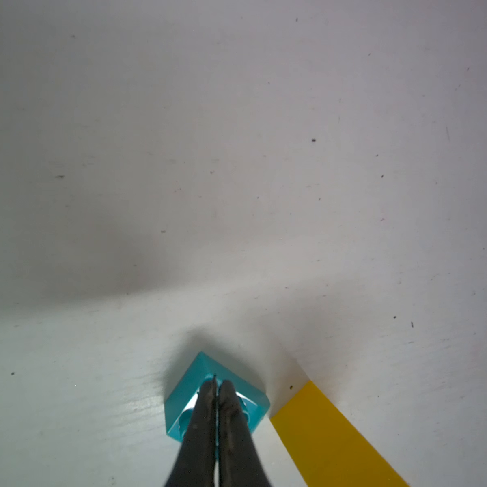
Please say if the teal brick at (184, 396) is on the left or right of the tool. Reply in plain English. -> Horizontally, the teal brick at (184, 396) is offset from the gripper to the left.
In camera terms, does the TCP go up or down to point at the teal brick at (184, 396)? Reply in plain English. -> To point straight at the teal brick at (184, 396), the robot's hand shifts in its camera picture down.
How much farther forward along the gripper's pointing direction is the teal brick at (184, 396) than the fingertips? Reply in plain English. -> The gripper's remaining advance to be level with the teal brick at (184, 396) is 2.3 centimeters.
